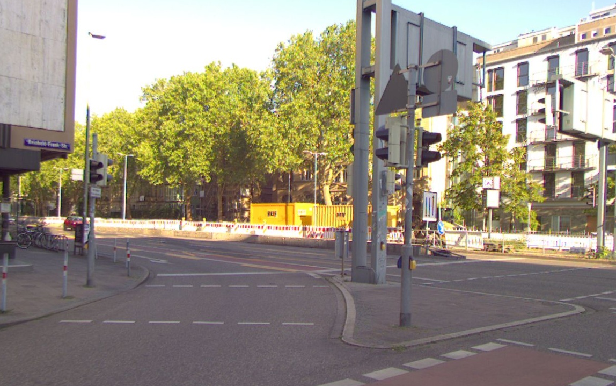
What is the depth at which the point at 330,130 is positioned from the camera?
166 feet

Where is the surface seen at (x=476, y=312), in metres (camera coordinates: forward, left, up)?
(9.17, -2.85, -1.95)

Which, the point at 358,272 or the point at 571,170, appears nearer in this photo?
the point at 358,272

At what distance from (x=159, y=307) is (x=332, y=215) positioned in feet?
95.1

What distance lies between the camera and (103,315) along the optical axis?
8405 millimetres

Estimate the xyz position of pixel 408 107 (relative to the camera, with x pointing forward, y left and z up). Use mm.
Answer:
(8340, -1519, 1249)

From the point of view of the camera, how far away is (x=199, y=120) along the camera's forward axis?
64.2 m

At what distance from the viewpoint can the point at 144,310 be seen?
8986 millimetres

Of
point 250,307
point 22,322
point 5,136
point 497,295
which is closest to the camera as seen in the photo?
point 22,322

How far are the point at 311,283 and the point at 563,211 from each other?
45952 millimetres

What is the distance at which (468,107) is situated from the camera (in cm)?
4798

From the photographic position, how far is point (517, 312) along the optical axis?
9279mm

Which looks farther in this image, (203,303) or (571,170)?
(571,170)

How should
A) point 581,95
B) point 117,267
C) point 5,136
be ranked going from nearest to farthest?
point 5,136
point 117,267
point 581,95

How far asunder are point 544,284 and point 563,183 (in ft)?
141

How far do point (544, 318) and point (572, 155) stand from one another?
48.4 meters

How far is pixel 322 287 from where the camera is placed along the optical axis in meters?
12.6

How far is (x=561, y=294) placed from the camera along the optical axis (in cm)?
1195

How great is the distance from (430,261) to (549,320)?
39.3ft

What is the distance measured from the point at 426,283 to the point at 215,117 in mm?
54865

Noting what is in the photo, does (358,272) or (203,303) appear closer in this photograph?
(203,303)

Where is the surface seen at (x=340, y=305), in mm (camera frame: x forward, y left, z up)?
(10084, -607, -2044)

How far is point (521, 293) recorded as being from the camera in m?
11.9
